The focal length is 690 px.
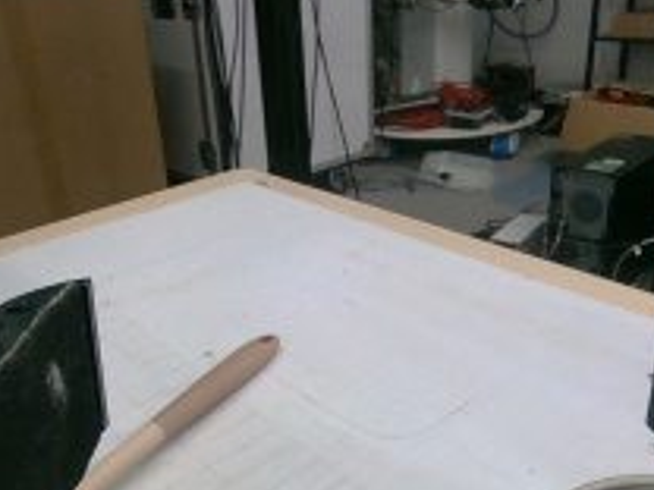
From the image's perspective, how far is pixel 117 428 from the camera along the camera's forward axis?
0.40 m

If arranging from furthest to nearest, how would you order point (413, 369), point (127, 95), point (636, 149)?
point (127, 95)
point (636, 149)
point (413, 369)

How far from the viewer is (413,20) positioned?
325.9cm

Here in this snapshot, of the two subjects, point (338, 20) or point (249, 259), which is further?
point (338, 20)

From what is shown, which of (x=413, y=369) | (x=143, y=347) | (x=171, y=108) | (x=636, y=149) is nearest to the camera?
(x=413, y=369)

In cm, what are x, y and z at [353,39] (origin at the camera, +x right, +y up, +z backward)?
(9.8, 77.7, -265.0)

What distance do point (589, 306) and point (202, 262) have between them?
325mm

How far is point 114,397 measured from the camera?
1.405ft

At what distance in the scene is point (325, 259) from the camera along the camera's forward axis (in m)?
0.60

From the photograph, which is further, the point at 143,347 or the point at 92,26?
the point at 92,26

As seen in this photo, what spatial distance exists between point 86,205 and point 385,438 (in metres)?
1.87

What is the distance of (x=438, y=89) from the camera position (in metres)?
3.22

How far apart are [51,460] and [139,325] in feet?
1.49

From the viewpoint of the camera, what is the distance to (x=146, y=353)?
18.70 inches

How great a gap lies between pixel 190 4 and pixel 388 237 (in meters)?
1.84

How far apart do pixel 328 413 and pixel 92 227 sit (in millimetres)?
421

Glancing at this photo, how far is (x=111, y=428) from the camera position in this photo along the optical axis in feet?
1.30

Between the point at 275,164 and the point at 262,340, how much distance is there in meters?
1.25

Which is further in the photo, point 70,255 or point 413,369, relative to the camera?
point 70,255

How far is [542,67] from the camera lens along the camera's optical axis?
138.34 inches

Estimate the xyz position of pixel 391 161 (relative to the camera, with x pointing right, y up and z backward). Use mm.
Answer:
(286, 370, -3120)

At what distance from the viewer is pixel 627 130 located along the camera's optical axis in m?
2.59

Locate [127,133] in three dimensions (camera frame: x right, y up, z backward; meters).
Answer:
(-0.614, 0.340, -2.101)
